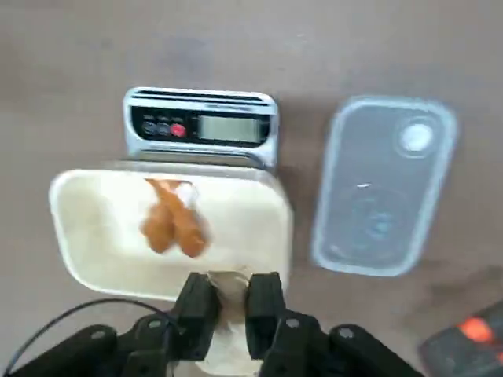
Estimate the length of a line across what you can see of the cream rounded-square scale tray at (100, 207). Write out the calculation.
True size ≈ 20.0 cm
Edge pixels: (56, 231), (291, 231)
Size in pixels = 291 − 56 = 235 px
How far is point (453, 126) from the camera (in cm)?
27.9
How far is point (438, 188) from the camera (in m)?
0.302
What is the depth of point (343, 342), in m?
0.092
